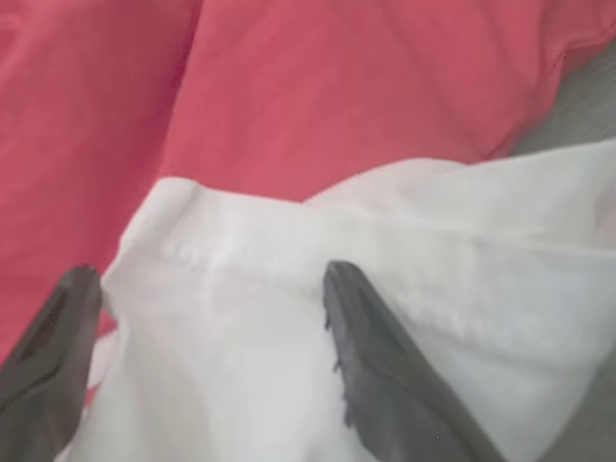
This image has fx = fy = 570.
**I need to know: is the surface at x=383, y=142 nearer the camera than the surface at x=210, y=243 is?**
no

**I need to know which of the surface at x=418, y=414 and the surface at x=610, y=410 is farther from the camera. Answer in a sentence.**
Comparing the surface at x=610, y=410 and the surface at x=418, y=414, the more distant object is the surface at x=610, y=410.

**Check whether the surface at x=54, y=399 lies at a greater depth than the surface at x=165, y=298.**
no

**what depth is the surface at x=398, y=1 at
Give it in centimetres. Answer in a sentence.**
The surface at x=398, y=1 is at a depth of 17 centimetres.

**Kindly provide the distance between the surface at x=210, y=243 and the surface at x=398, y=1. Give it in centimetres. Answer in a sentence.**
The distance separating the surface at x=210, y=243 and the surface at x=398, y=1 is roughly 10 centimetres.

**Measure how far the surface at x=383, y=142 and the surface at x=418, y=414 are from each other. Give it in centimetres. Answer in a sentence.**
Taking depth into account, the surface at x=383, y=142 and the surface at x=418, y=414 are 7 centimetres apart.

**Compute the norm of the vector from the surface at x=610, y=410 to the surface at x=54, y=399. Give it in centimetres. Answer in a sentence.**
The distance of the surface at x=610, y=410 from the surface at x=54, y=399 is about 12 centimetres.

